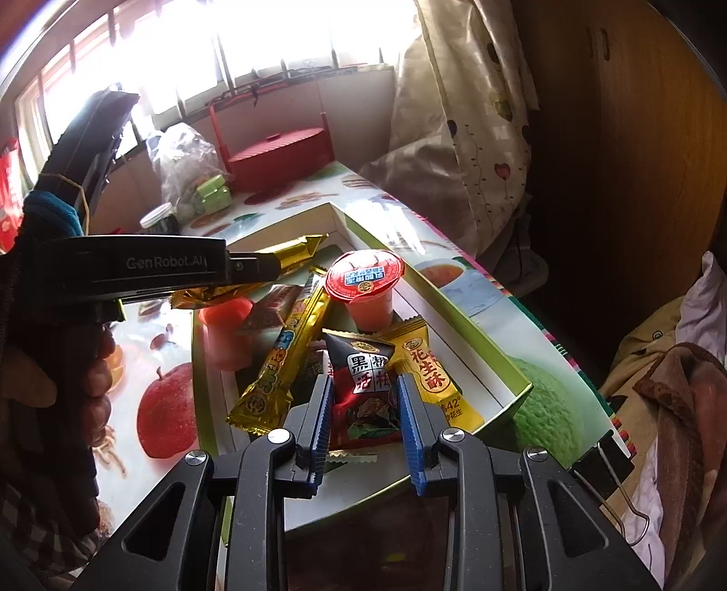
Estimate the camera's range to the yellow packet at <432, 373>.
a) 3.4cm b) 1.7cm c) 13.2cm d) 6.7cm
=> c)
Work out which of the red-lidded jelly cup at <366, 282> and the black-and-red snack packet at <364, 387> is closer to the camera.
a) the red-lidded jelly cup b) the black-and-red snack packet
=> b)
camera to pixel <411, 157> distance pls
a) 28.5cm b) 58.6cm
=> b)
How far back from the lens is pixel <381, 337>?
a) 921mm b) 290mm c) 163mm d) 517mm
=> c)
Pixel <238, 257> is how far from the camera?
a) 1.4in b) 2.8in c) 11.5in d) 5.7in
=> d)
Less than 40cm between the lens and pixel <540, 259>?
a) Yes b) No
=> b)
